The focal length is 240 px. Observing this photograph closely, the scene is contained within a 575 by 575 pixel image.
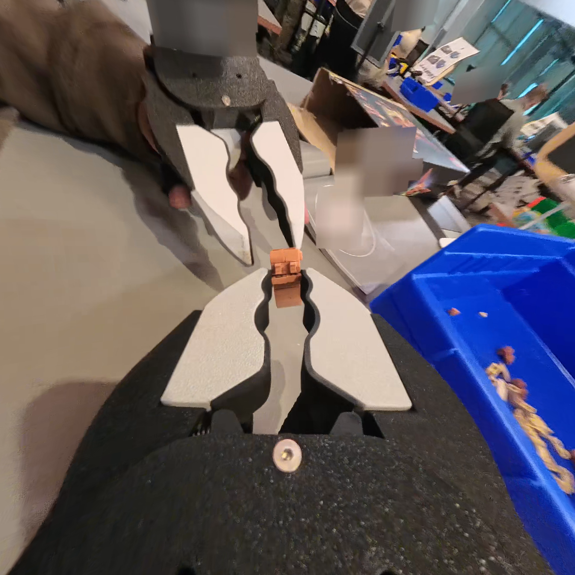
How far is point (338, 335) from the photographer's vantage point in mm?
85

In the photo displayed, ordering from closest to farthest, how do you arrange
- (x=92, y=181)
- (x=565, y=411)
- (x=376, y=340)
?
(x=376, y=340)
(x=92, y=181)
(x=565, y=411)

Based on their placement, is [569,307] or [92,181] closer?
[92,181]

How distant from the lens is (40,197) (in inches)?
7.20

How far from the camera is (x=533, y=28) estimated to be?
14.895 feet

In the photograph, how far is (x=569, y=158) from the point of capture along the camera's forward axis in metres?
0.382

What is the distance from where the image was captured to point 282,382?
7.23 inches

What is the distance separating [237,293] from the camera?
0.105 meters

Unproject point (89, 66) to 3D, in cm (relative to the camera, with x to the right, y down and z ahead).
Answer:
(-15.3, -17.1, 18.6)

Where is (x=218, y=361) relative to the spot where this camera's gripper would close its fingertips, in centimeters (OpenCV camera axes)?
(-2.1, 3.1, -7.0)

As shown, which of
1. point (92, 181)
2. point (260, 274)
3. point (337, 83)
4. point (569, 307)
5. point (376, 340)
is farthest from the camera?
point (337, 83)

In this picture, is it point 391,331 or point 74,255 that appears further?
point 74,255

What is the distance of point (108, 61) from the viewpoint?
0.607 feet

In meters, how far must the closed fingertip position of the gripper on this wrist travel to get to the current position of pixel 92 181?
0.199

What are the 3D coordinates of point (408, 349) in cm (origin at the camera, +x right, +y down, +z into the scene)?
(4.0, 2.1, 8.0)

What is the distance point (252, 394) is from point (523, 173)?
5.061 meters

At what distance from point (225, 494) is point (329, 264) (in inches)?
10.03

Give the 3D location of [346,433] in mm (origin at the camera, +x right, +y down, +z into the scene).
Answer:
(14, 34, 57)

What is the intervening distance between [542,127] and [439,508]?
440.2cm

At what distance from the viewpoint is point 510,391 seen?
23.2cm

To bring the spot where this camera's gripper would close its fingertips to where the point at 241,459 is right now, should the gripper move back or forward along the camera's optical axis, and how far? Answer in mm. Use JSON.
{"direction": "back", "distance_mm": 95}

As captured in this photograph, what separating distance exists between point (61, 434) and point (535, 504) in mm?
259

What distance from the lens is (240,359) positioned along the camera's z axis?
0.075m

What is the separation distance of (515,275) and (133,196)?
45.0 centimetres

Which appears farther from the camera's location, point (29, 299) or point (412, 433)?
point (29, 299)

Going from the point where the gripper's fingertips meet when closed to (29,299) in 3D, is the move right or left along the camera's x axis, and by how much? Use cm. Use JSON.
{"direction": "left", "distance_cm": 15.7}

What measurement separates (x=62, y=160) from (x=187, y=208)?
0.348ft
